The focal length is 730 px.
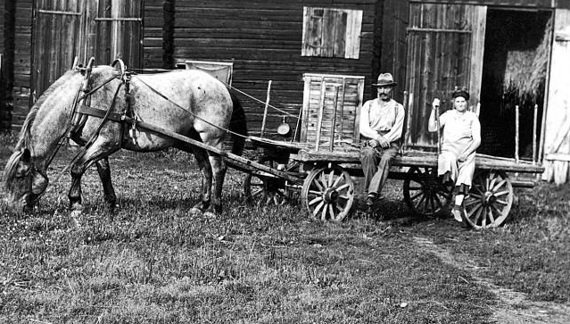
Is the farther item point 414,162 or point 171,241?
point 414,162

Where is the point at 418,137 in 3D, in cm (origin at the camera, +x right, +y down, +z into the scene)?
(277, -50, 1507)

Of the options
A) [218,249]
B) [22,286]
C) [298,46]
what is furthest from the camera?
[298,46]

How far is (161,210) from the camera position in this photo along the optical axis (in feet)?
29.0

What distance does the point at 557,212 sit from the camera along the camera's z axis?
32.2 ft

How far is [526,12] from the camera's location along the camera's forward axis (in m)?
15.8

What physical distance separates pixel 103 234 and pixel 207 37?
8.87 metres

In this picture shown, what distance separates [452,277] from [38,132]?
15.2ft

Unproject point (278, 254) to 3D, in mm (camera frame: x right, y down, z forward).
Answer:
(-62, 919, 7198)

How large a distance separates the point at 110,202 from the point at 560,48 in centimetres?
1000

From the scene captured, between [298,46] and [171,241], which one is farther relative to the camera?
[298,46]

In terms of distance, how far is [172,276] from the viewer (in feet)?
20.4

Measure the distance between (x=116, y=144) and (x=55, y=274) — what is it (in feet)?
8.61

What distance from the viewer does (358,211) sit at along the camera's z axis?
30.9 feet

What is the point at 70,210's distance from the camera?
8.46m

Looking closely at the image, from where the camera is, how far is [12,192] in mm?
7906

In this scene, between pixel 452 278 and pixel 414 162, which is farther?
pixel 414 162

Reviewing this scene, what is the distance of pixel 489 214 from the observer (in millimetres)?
9084

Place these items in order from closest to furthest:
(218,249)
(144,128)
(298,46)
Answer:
(218,249), (144,128), (298,46)

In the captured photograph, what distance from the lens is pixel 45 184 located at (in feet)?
26.1

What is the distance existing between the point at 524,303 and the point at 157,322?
10.0ft

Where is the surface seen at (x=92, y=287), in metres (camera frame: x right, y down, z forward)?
(-1.53, 1.00, 5.76)

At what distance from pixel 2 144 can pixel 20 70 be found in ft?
5.68
